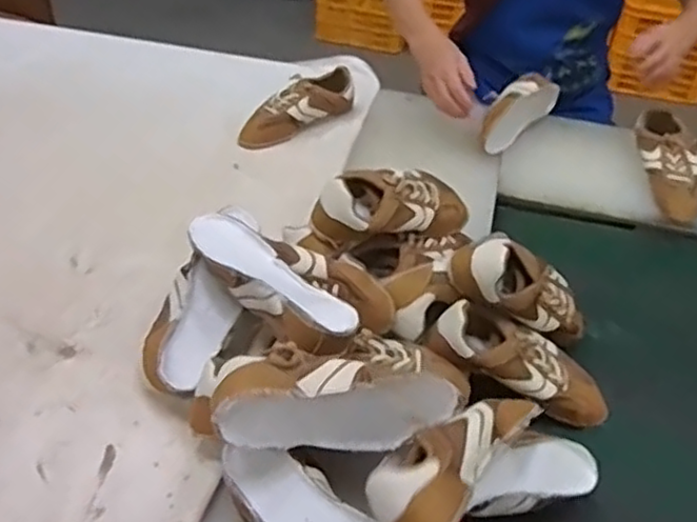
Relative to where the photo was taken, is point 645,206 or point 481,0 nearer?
point 645,206

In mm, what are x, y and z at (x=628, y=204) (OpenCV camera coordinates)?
(438, -88, 1114)

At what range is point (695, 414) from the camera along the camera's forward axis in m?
0.867

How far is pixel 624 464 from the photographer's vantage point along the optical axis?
804 mm

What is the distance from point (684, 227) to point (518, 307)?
16.55 inches

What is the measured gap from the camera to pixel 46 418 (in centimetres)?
76.2

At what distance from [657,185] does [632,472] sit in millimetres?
513

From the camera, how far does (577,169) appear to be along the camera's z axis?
3.793 ft

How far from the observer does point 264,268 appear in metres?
0.781

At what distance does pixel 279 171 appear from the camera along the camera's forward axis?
1148 mm

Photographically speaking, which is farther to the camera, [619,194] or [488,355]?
[619,194]

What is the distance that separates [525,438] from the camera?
738mm

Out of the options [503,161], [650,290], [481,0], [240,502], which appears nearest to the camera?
[240,502]

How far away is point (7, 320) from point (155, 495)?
12.79 inches

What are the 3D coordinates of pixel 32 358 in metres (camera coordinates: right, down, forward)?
(-0.366, 0.113, 0.823)

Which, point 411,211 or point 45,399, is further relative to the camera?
point 411,211

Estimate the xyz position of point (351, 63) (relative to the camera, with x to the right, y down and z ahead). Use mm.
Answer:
(5, -386, 1389)

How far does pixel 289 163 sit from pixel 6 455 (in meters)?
0.619

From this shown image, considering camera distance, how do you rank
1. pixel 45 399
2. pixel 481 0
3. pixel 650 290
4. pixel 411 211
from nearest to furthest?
1. pixel 45 399
2. pixel 411 211
3. pixel 650 290
4. pixel 481 0

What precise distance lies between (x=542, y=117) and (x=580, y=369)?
55.4 centimetres

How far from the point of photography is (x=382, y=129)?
1.174 m

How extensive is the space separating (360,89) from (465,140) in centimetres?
25.4

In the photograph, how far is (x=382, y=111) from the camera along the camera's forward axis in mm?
1253
